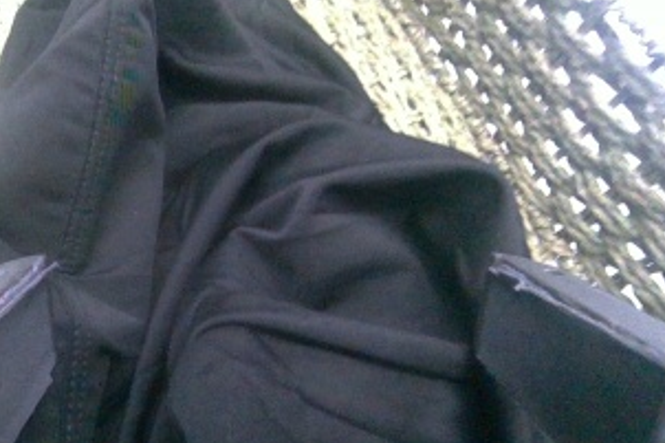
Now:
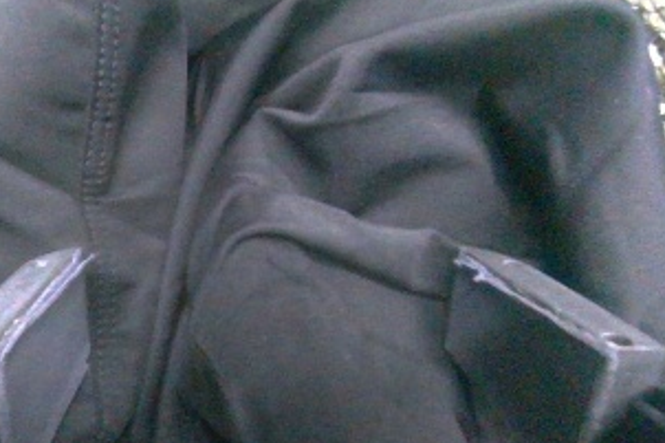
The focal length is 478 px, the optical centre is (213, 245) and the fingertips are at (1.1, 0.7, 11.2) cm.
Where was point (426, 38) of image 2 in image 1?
[365, 177]
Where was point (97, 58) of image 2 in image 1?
[85, 163]
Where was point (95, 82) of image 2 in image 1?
[79, 181]
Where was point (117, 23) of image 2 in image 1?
[105, 140]
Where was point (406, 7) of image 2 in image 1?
[350, 152]
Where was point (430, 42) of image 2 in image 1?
[368, 181]
